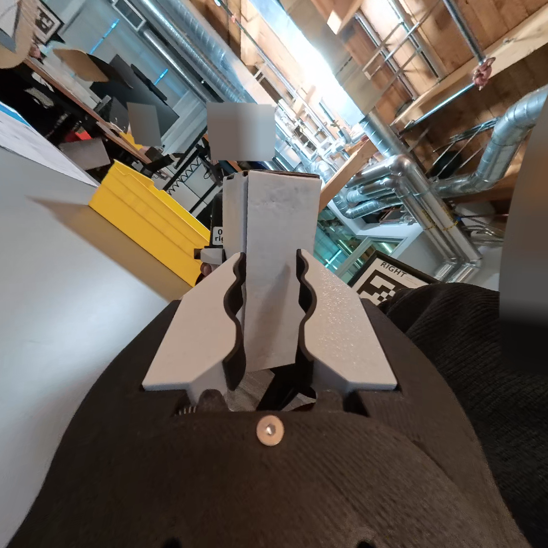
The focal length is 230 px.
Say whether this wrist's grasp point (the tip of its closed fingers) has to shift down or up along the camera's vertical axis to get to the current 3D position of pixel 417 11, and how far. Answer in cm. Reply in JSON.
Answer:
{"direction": "up", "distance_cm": 240.7}

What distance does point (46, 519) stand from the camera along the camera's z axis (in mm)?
41

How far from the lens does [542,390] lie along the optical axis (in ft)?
0.742

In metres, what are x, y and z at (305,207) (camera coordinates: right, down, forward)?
(0.021, -0.044, 0.152)

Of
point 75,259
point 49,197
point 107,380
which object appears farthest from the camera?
point 49,197

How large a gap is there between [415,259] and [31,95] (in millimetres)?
4550

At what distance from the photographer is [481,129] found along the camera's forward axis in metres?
2.286

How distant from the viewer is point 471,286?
1.159 feet

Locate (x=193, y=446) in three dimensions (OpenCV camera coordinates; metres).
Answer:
(-0.017, 0.036, 0.048)

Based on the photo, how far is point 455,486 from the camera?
0.044 meters

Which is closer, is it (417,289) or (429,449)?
(429,449)

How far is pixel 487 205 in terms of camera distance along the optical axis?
281.2 centimetres

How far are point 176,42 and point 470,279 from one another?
21.672 feet

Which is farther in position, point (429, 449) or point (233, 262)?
point (233, 262)

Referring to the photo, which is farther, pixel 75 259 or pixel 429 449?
pixel 75 259

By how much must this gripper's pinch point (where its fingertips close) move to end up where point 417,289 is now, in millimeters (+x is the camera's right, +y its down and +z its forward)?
(255, 43, 255)

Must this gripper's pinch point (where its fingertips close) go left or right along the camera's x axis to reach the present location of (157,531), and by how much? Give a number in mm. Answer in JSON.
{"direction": "left", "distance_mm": 19}

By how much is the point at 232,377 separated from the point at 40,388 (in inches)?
6.54

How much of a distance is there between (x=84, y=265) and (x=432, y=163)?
3.986 meters

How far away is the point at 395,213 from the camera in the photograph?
12.702ft

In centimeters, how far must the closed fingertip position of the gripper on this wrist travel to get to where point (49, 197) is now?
42.3

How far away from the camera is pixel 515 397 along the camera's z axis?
23.4 centimetres

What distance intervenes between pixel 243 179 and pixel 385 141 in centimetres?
301.8

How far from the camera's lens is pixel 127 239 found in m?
0.454

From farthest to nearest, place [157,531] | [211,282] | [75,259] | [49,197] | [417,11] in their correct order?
[417,11] > [49,197] > [75,259] > [211,282] > [157,531]

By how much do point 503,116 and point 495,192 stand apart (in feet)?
3.450

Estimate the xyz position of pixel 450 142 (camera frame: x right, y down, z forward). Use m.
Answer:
(2.113, -1.577, 2.752)
